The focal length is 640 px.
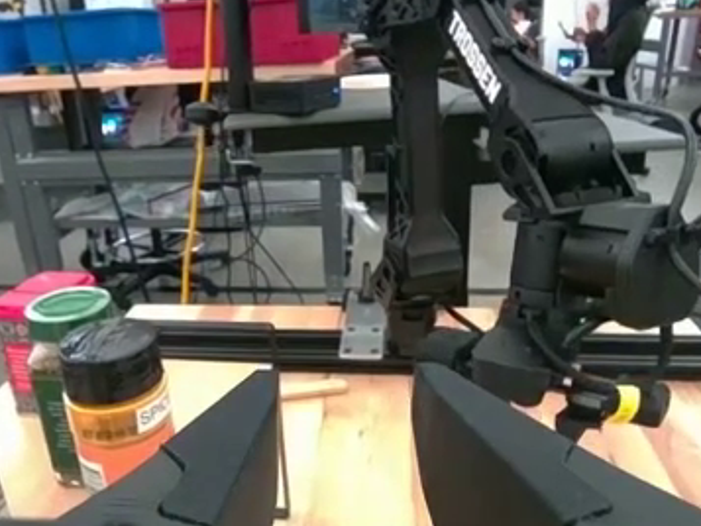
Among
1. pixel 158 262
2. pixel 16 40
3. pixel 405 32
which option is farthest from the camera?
pixel 158 262

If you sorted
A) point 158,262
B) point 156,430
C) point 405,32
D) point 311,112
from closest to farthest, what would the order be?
1. point 156,430
2. point 405,32
3. point 311,112
4. point 158,262

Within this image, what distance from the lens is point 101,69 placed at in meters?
2.309

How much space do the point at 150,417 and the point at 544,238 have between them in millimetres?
300

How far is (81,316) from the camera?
0.322 metres

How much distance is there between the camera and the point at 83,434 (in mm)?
276

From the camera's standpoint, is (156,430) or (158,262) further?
(158,262)

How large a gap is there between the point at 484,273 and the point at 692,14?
3814mm

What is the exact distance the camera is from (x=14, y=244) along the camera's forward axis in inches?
141.33

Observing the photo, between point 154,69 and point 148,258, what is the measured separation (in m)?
0.971

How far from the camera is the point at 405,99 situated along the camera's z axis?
646 millimetres

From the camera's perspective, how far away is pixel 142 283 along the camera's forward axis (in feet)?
9.448

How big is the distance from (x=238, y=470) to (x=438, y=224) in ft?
2.055

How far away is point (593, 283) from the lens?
431 mm

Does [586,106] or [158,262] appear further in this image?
[158,262]

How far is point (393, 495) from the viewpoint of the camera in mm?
548

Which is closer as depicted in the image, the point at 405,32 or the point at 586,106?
the point at 586,106

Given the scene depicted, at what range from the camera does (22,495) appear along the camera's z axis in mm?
338

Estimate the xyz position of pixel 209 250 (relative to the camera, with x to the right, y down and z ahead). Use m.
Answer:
(-0.685, -0.060, 3.026)

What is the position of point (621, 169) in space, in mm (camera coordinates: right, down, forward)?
(189, -65, 467)

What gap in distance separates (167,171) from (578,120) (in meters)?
2.077

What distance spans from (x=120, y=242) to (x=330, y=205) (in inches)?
48.80

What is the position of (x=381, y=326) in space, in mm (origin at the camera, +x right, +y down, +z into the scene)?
(38, 81, 808)
